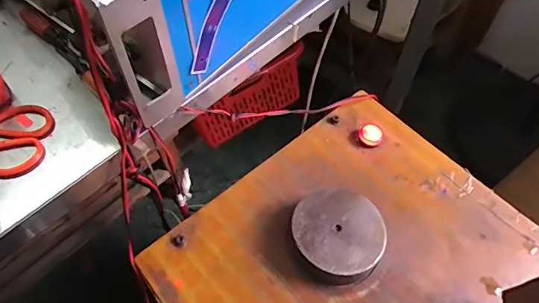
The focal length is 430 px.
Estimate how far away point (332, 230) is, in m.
0.424
